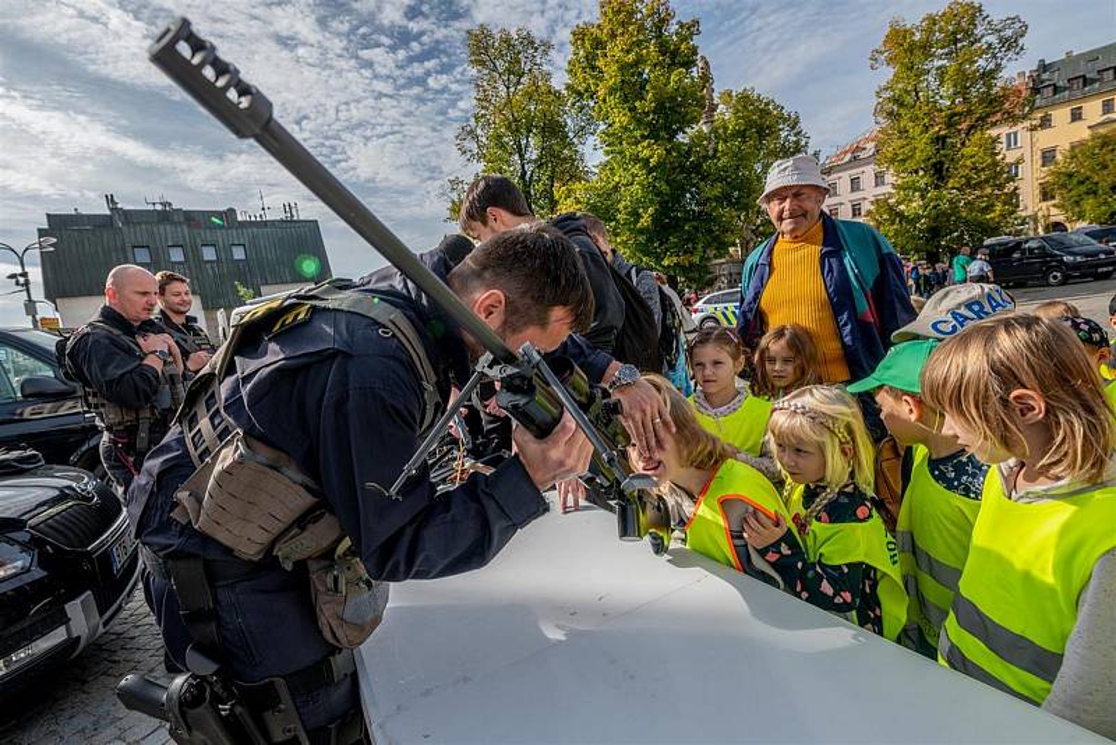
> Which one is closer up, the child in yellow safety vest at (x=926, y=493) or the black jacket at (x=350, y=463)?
The black jacket is in front.
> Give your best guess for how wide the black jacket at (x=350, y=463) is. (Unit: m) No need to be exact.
Roughly 0.6 meters.
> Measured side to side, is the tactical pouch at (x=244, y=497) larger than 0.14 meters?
yep
